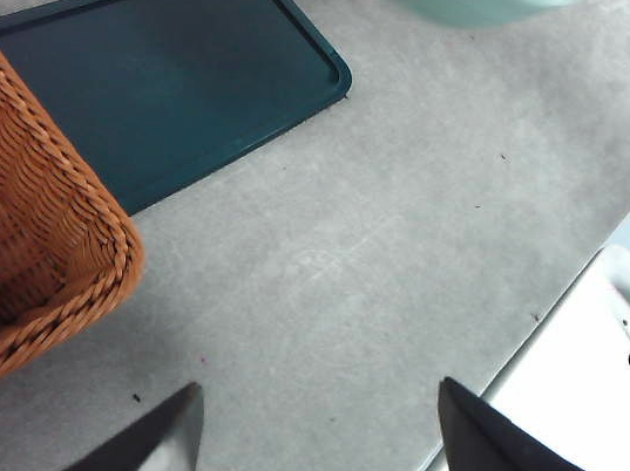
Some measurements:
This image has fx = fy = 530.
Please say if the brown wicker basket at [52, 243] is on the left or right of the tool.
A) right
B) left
B

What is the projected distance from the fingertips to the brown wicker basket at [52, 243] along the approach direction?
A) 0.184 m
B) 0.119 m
A

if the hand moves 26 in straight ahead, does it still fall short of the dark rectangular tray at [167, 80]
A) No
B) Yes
A

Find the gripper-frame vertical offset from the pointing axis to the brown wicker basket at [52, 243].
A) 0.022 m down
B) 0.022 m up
A

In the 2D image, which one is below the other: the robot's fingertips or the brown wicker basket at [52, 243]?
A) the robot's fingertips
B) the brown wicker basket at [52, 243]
A

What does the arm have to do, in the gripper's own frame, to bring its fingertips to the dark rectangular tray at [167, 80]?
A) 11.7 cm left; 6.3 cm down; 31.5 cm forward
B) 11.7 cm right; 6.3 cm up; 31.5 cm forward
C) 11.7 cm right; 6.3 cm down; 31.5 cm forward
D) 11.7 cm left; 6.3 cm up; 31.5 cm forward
D

